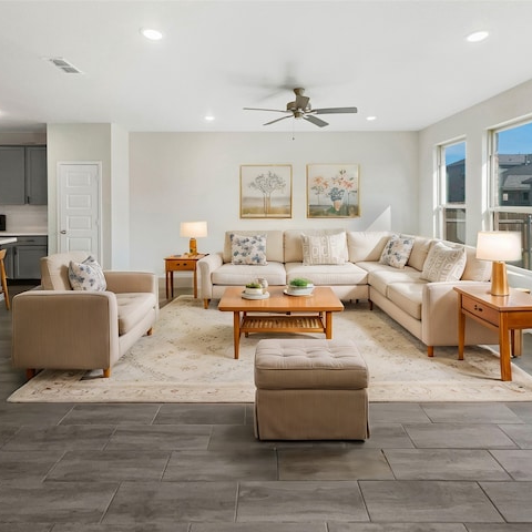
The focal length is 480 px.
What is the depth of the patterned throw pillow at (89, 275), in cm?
393.0
